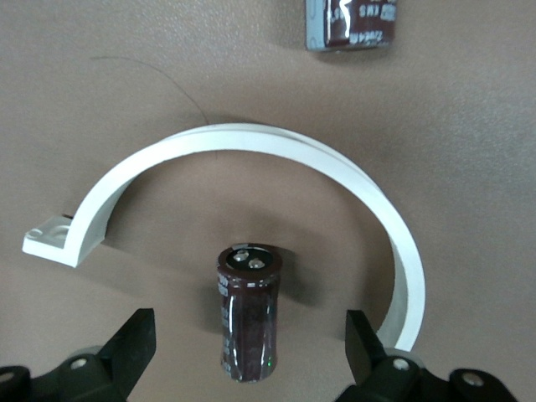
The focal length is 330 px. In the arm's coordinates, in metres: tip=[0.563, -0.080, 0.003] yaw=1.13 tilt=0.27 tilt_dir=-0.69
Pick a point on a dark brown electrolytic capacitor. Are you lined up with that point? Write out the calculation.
Dark brown electrolytic capacitor: pixel (249, 314)
Spot straight below the gripper: (250, 327)
Error right in the image ≈ 0.003 m
Error up in the image ≈ 0.020 m
Image right, in the arm's axes = (cos(yaw), sin(yaw)) = (cos(1.13), sin(1.13)) = (0.427, 0.904)
Image up, in the arm's axes = (-sin(yaw), cos(yaw)) = (-0.904, 0.427)
Move = error right × image right + error up × image up = 0.003 × (0.427, 0.904) + 0.020 × (-0.904, 0.427) = (-0.017, 0.011) m
Target = tip + move = (0.563, -0.080) + (-0.017, 0.011) = (0.546, -0.069) m
Length of the move = √((-0.017)² + 0.011²) = 0.02025 m
Lined up (within 0.02 m)? 0.02025 ≥ 0.02, so no
